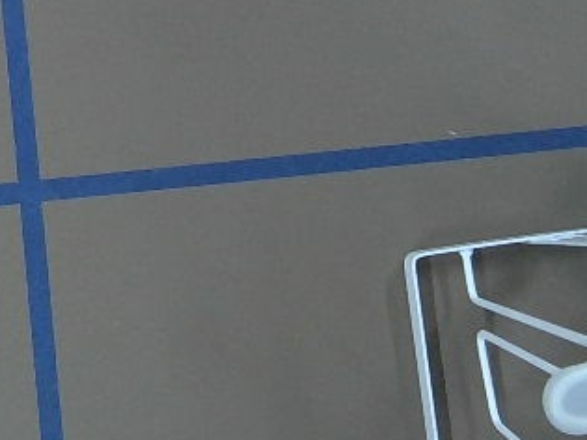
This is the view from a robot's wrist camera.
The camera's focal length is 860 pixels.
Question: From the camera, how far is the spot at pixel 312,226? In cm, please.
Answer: roughly 40.6 cm

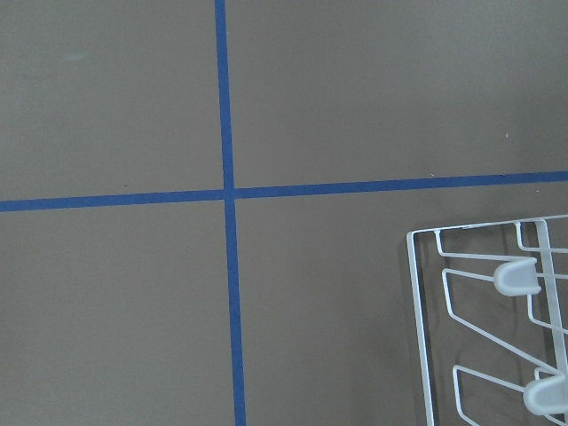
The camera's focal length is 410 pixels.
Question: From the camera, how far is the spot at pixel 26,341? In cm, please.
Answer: roughly 37.8 cm

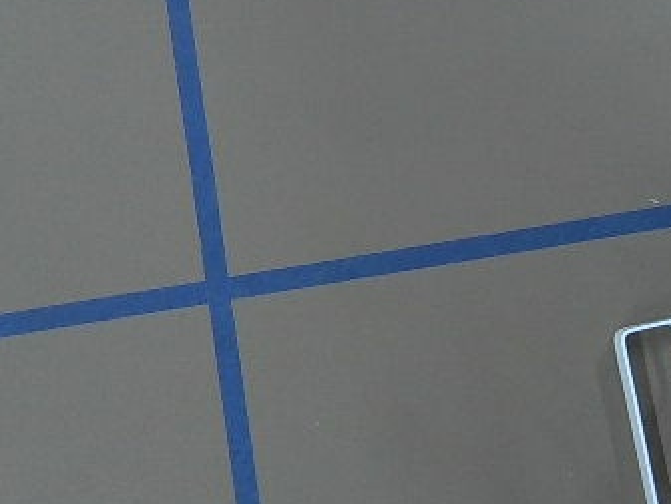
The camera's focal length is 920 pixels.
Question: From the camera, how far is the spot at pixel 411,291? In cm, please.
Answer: roughly 41.0 cm

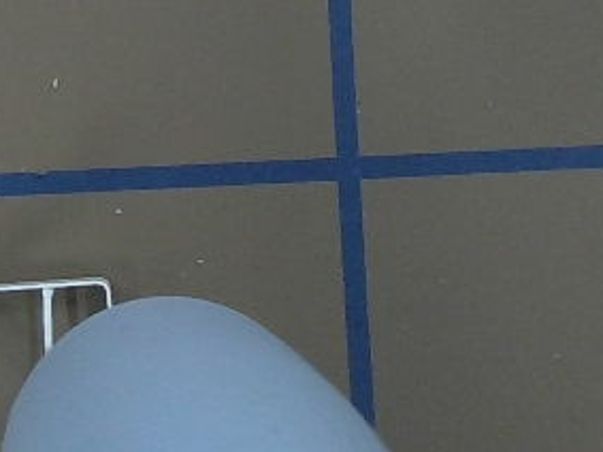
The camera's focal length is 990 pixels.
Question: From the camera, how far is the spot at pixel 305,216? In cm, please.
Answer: roughly 43.6 cm

